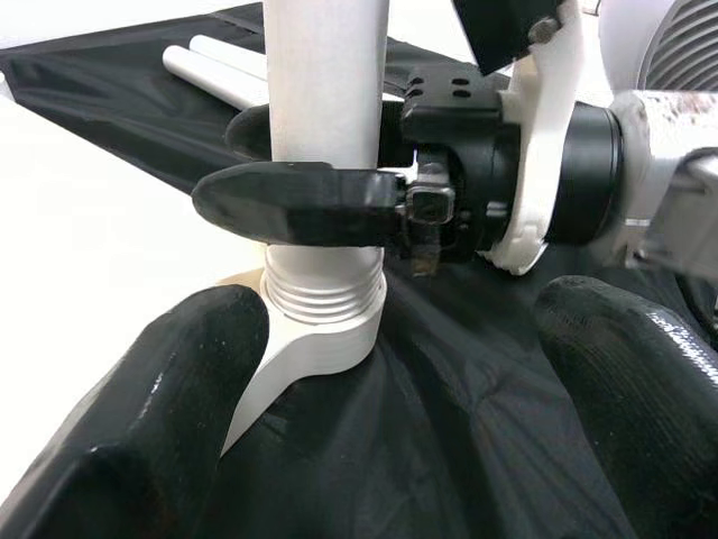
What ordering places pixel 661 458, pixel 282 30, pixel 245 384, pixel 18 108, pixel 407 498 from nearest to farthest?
pixel 661 458, pixel 245 384, pixel 282 30, pixel 407 498, pixel 18 108

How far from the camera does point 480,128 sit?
0.13 meters

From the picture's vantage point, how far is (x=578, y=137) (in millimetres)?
133

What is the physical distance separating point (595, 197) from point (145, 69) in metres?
0.45

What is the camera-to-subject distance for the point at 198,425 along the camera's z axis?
0.219 ft

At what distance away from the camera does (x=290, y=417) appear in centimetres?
19.6

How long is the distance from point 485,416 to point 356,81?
0.15m

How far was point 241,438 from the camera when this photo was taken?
0.615 ft

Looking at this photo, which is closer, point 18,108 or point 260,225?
point 260,225

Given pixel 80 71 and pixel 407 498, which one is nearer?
pixel 407 498

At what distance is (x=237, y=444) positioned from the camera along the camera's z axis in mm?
185

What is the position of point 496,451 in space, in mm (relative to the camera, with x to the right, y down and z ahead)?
(56, 77, 190)

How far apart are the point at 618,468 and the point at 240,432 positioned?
0.498 feet

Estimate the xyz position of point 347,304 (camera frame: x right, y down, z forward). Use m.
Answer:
(-0.006, 0.015, 0.188)

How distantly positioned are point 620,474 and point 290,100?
12.1 cm

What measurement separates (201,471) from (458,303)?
7.69 inches

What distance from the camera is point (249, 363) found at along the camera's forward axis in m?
0.09

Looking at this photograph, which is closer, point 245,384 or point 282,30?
point 245,384

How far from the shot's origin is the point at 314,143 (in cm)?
13.8

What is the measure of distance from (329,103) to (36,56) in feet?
1.51

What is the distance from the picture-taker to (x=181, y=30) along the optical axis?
1.731ft

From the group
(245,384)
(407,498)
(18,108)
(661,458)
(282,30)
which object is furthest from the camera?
(18,108)

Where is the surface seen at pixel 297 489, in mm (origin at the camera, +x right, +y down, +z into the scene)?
(-25, 85, 175)
